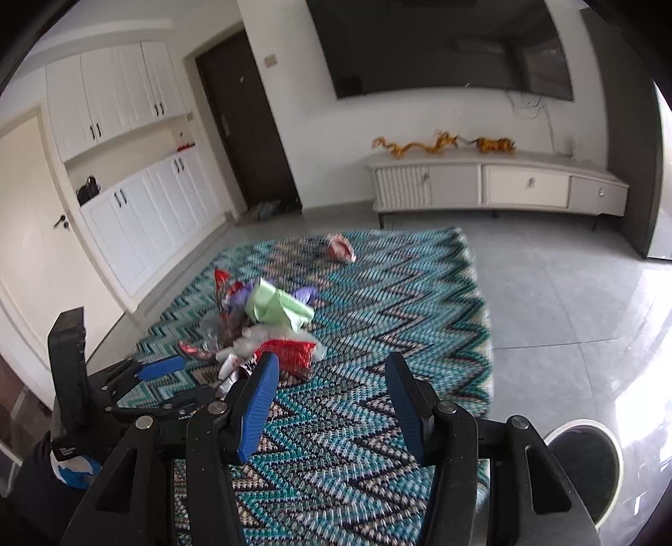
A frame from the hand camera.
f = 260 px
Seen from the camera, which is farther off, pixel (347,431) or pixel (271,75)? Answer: Pixel (271,75).
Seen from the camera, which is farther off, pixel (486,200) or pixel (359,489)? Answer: Pixel (486,200).
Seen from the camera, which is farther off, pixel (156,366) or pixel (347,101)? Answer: Pixel (347,101).
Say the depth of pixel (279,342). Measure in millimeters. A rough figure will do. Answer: ~274 mm.
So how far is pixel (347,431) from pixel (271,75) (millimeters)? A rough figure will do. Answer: ~1883 mm.
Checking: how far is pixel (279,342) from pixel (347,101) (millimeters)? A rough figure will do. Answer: ~1531 mm.
